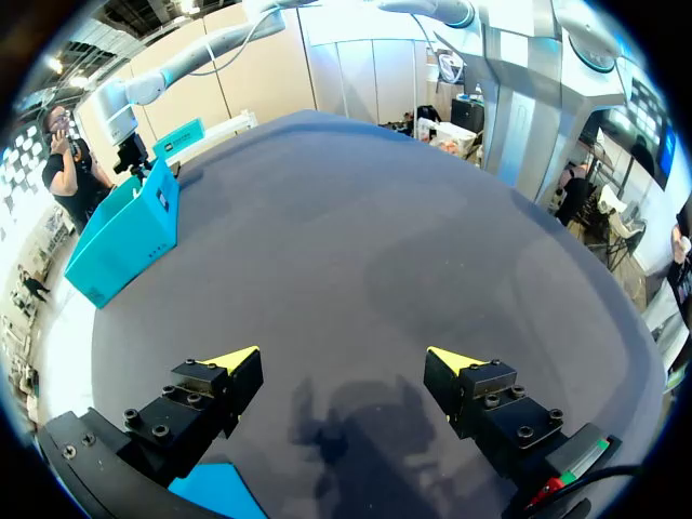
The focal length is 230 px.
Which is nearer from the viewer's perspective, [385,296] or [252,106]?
[385,296]

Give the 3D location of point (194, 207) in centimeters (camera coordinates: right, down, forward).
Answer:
(-37.2, -14.2, 46.5)

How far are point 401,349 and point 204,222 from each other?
43.9 cm

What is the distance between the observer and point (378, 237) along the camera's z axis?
0.322m

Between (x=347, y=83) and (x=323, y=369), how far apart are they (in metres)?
2.560

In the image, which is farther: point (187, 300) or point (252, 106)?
point (252, 106)

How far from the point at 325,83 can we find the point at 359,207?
2.150m

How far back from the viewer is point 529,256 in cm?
26.6

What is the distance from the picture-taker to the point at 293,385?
8.19 inches

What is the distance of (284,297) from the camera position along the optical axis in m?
0.276

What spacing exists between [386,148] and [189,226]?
0.495 metres

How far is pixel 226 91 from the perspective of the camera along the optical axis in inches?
55.55

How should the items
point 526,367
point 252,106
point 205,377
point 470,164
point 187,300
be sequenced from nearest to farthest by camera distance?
1. point 205,377
2. point 526,367
3. point 187,300
4. point 470,164
5. point 252,106

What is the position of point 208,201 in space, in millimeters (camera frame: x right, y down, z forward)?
(-329, -151, 467)

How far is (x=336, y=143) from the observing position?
1.836 ft

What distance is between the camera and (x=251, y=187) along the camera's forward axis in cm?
46.7

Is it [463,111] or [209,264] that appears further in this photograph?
[463,111]

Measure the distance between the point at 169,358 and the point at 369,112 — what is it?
9.046 ft

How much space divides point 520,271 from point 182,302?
19.93 inches

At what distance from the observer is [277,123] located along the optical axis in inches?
31.87

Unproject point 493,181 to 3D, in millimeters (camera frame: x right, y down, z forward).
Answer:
(319, -178, 391)

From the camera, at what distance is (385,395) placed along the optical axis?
0.193 meters

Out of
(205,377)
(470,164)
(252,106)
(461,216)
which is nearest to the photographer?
(205,377)
